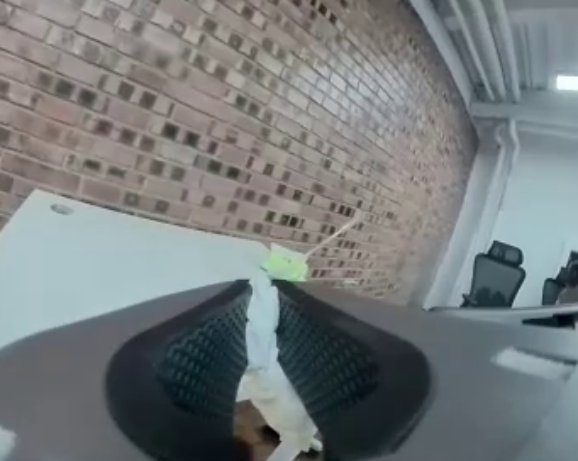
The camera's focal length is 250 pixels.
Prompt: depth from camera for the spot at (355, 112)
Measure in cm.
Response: approx. 111.9 cm

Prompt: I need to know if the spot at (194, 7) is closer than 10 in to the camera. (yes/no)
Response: no

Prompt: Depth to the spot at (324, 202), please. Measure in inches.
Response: approx. 47.3 in

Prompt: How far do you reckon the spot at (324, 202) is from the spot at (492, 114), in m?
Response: approx. 2.371 m

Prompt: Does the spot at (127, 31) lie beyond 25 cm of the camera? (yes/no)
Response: yes

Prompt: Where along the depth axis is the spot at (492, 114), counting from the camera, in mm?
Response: approx. 2121 mm

